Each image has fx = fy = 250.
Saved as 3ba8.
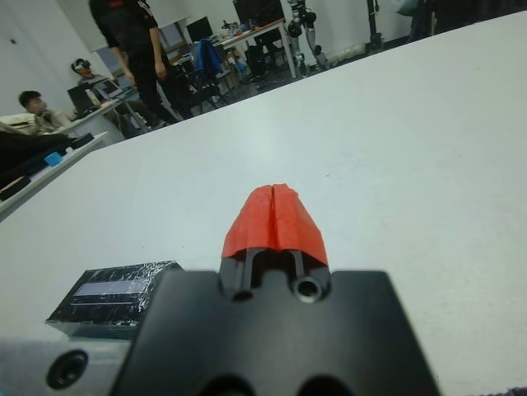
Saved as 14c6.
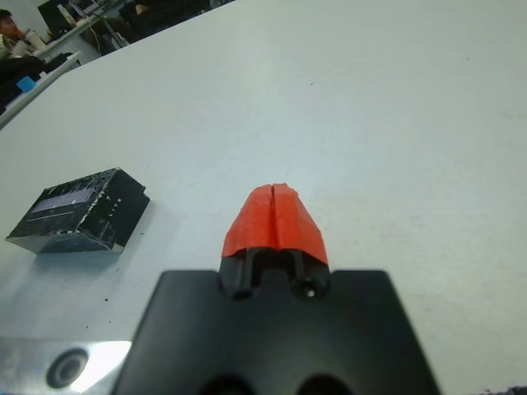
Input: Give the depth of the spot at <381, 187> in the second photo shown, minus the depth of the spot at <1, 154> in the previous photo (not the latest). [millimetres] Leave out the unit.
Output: -766
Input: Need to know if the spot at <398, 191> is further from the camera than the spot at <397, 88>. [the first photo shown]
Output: No
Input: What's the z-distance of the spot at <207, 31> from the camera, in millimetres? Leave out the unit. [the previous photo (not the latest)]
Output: 3731
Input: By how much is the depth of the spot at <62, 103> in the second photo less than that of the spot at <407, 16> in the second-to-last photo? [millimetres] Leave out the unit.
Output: 1794
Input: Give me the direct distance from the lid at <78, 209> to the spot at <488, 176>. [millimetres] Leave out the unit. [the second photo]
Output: 242
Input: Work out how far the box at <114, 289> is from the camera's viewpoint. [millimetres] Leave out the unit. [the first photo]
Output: 200
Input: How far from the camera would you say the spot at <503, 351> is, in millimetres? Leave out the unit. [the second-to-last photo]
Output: 108
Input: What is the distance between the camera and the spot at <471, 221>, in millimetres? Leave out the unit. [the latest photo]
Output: 109
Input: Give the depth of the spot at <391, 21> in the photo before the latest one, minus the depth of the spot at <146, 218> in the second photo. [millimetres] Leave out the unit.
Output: 2401
